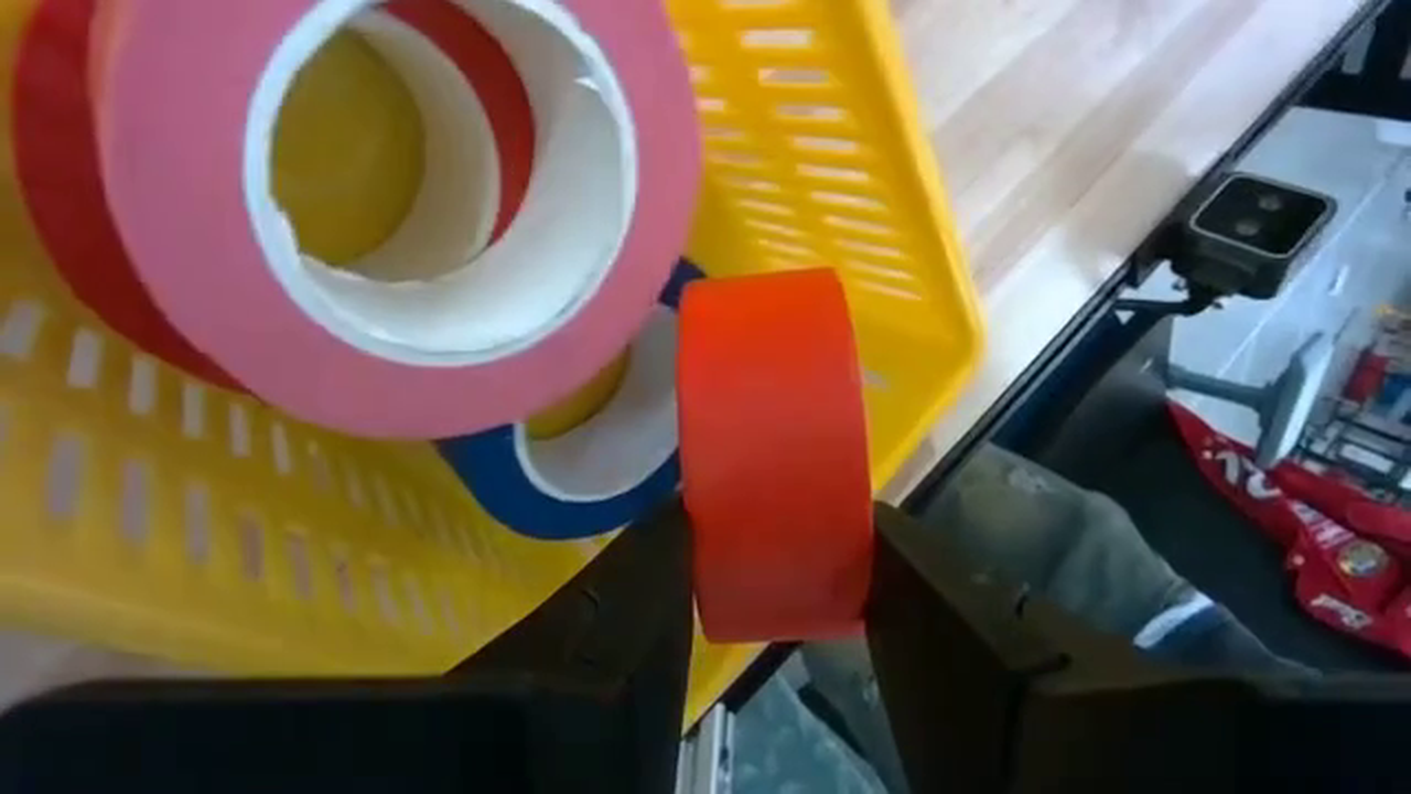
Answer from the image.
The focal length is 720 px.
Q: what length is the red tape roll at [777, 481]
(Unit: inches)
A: 2.1in
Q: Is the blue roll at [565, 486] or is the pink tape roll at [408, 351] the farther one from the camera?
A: the blue roll
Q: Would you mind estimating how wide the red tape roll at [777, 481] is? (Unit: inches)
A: 0.9in
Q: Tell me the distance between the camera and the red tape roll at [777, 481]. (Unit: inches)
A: 3.7in
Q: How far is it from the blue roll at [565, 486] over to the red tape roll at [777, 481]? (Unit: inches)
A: 3.1in
